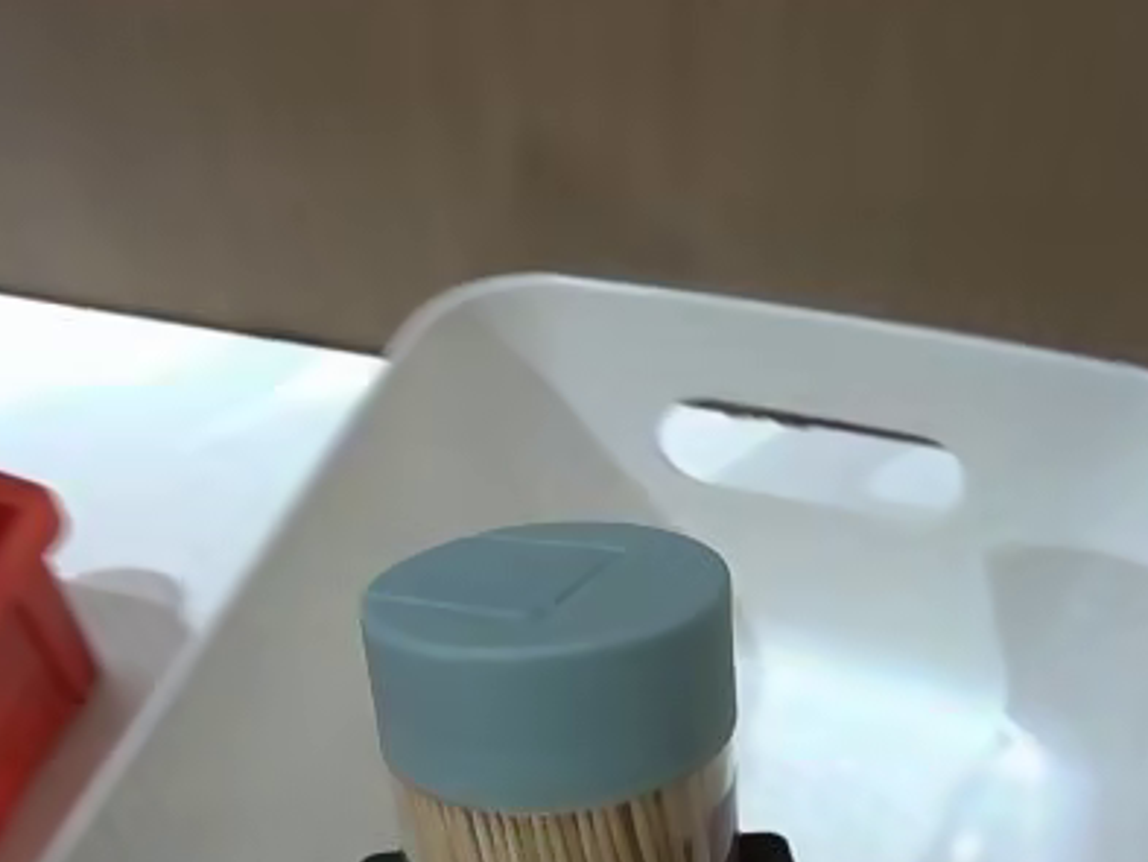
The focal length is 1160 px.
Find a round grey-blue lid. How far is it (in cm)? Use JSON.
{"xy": [550, 670], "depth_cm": 12.9}
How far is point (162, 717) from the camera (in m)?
0.21
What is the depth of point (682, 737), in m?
0.14
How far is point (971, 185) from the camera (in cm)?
34.9
